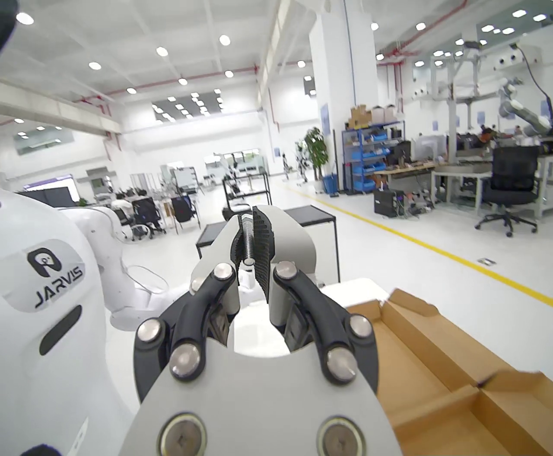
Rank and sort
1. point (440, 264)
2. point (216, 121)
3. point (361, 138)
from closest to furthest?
1. point (440, 264)
2. point (361, 138)
3. point (216, 121)

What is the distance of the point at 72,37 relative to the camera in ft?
11.881

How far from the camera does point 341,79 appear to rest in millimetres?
4040

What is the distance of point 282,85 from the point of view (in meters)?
6.484

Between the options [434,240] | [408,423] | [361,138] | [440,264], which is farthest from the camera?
[361,138]

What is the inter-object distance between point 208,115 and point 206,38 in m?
2.093

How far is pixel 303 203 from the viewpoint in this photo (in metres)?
4.619

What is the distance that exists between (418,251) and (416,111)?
198.79 inches

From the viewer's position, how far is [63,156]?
19.195ft

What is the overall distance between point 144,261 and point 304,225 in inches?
124.34

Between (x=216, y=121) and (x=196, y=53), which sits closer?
(x=196, y=53)

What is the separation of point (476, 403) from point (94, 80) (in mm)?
7969

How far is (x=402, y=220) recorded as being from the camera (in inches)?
129.19

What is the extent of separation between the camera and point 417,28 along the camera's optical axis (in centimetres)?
454.3

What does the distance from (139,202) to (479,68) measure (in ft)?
22.479

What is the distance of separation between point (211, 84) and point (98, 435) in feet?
25.380

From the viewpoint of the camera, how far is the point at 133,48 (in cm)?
446.0

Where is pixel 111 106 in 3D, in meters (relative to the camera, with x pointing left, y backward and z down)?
(4.709, -6.123, -3.490)

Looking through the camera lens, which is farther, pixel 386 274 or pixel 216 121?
pixel 216 121

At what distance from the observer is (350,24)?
3755 mm

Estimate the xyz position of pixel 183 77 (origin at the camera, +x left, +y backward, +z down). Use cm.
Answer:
(247.4, -607.6, -428.3)

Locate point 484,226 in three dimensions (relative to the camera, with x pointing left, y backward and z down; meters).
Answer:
(-2.889, -2.548, 0.074)

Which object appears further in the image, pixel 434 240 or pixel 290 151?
pixel 290 151
